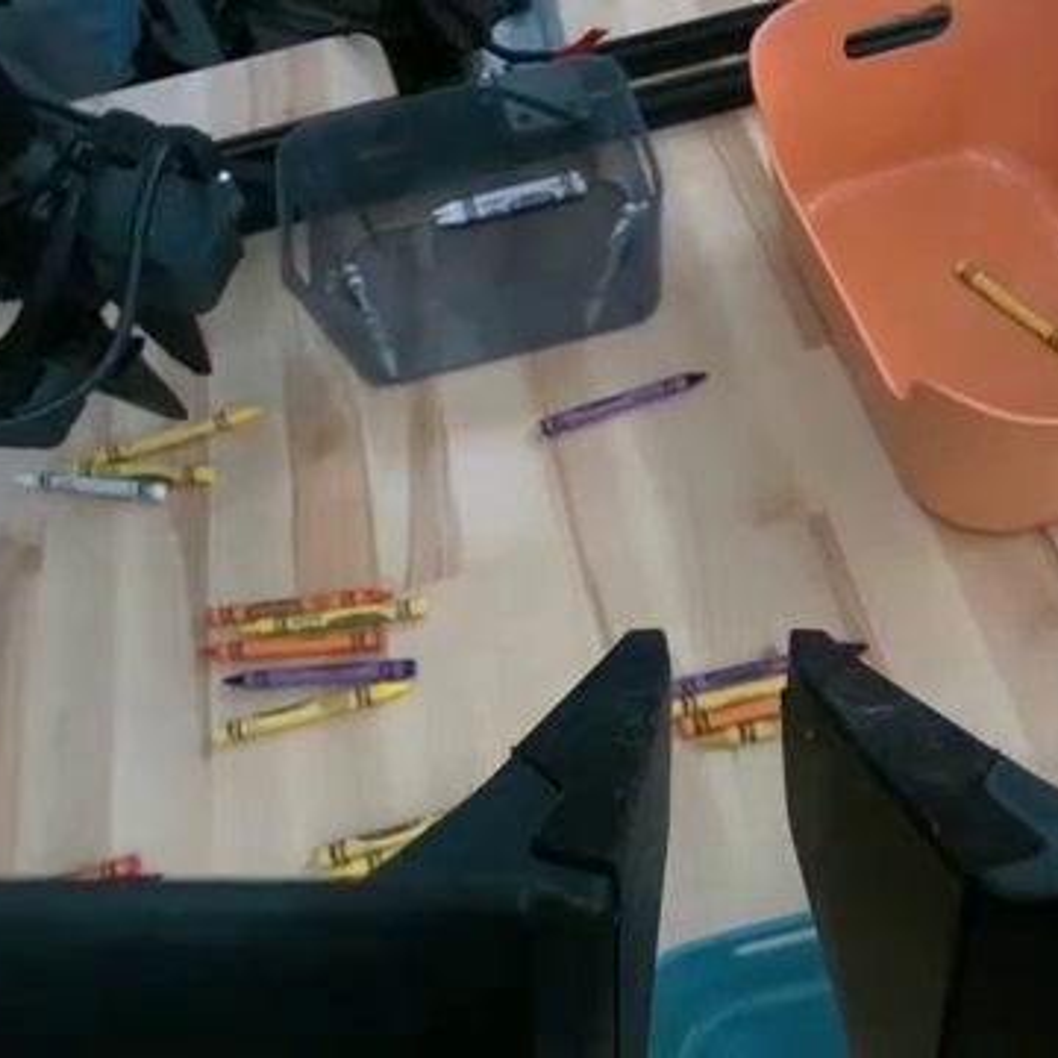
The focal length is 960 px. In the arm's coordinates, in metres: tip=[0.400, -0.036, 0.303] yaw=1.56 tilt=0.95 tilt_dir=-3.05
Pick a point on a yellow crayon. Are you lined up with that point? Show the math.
Yellow crayon: pixel (301, 715)
Spot straight below the gripper: (792, 1008)
Error right in the image ≈ -0.211 m
Error up in the image ≈ 0.123 m
Image right, in the arm's axes = (cos(yaw), sin(yaw)) = (cos(1.56), sin(1.56)) = (0.011, 1.000)
Image up, in the arm's axes = (-sin(yaw), cos(yaw)) = (-1.000, 0.011)
Move = error right × image right + error up × image up = -0.211 × (0.011, 1.000) + 0.123 × (-1.000, 0.011) = (-0.125, -0.210) m
Goal = tip + move = (0.400, -0.036) + (-0.125, -0.210) = (0.275, -0.246) m
Distance to move = √((-0.125)² + (-0.210)²) = 0.244 m
Lined up (within 0.02 m)? 0.244 ≥ 0.02, so no
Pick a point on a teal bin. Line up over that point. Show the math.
Teal bin: pixel (739, 994)
Spot straight below the gripper: (792, 1008)
Error right in the image ≈ -0.019 m
Error up in the image ≈ 0.004 m
Image right, in the arm's axes = (cos(yaw), sin(yaw)) = (cos(1.56), sin(1.56)) = (0.011, 1.000)
Image up, in the arm's axes = (-sin(yaw), cos(yaw)) = (-1.000, 0.011)
Move = error right × image right + error up × image up = -0.019 × (0.011, 1.000) + 0.004 × (-1.000, 0.011) = (-0.004, -0.019) m
Goal = tip + move = (0.400, -0.036) + (-0.004, -0.019) = (0.396, -0.055) m
Distance to move = √((-0.004)² + (-0.019)²) = 0.019 m
Lined up already (within 0.02 m)? 0.019 < 0.02, so yes
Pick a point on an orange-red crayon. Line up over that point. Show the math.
Orange-red crayon: pixel (747, 709)
Spot straight below the gripper: (792, 1008)
Error right in the image ≈ -0.009 m
Error up in the image ≈ 0.116 m
Image right, in the arm's axes = (cos(yaw), sin(yaw)) = (cos(1.56), sin(1.56)) = (0.011, 1.000)
Image up, in the arm's axes = (-sin(yaw), cos(yaw)) = (-1.000, 0.011)
Move = error right × image right + error up × image up = -0.009 × (0.011, 1.000) + 0.116 × (-1.000, 0.011) = (-0.116, -0.008) m
Goal = tip + move = (0.400, -0.036) + (-0.116, -0.008) = (0.284, -0.044) m
Distance to move = √((-0.116)² + (-0.008)²) = 0.116 m
Lined up already (within 0.02 m)? 0.116 ≥ 0.02, so no
